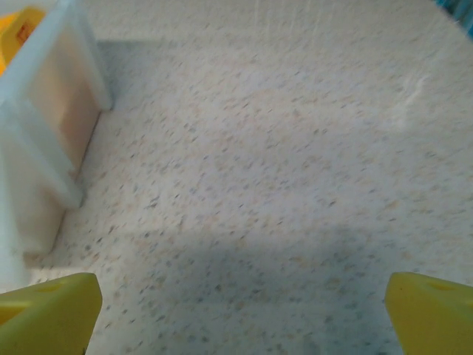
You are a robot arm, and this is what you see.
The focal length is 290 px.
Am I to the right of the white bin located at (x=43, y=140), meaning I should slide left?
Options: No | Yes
Yes
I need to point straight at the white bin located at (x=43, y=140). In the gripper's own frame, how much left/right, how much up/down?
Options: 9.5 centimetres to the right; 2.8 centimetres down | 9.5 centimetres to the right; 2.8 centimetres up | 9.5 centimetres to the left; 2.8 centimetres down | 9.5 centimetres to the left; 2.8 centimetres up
9.5 centimetres to the left; 2.8 centimetres up
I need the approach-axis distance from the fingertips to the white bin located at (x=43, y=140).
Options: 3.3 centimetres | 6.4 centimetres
6.4 centimetres
